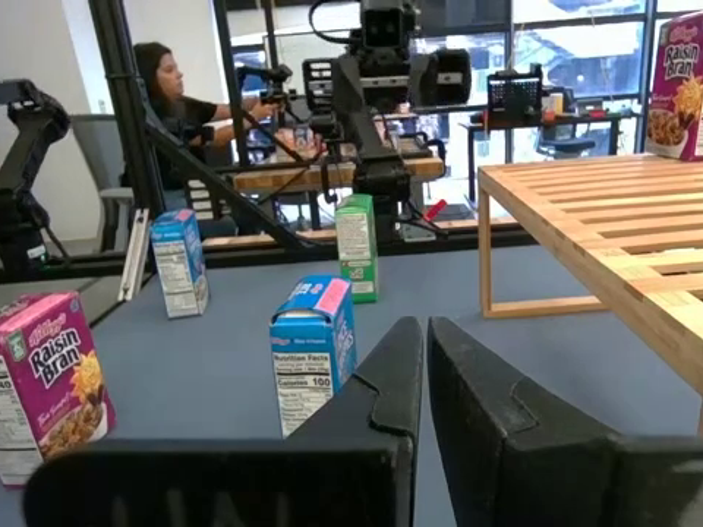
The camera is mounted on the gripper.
Is the pink Raisin Bran box seen at <24, 353> left or right of the robot hand?
Answer:
To grasp the pink Raisin Bran box seen at <24, 353>, the jaws have to slide left.
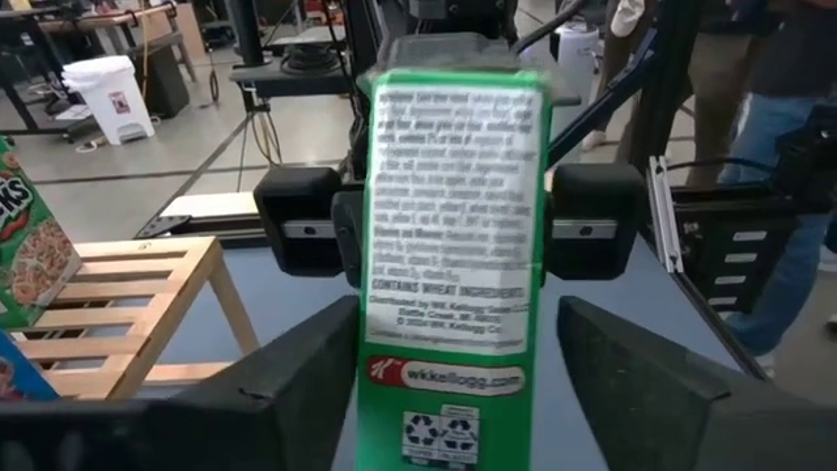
Is the green cereal box seen at <39, 257> left or right of the robot hand?
Answer:
To grasp the green cereal box seen at <39, 257>, the jaws have to slide left.
